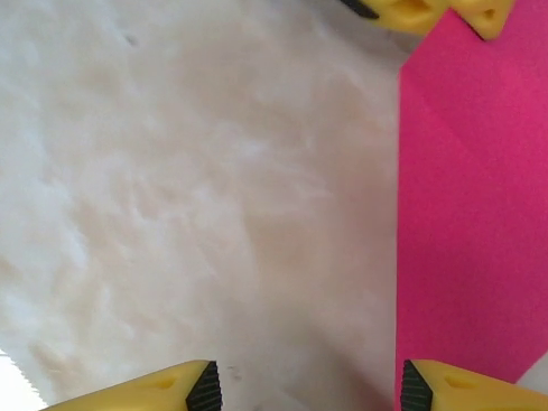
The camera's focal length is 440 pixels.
(1) Tell me how to nudge the arm so it's aiming right at the paper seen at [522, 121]. Measure in centimeters. Leave out the unit. Positive means left and up.
Solution: [-7.3, 3.6]
(2) how far forward must the claw go to be level with the paper
Measure in centimeters. Leave out the unit.
Solution: 8.0
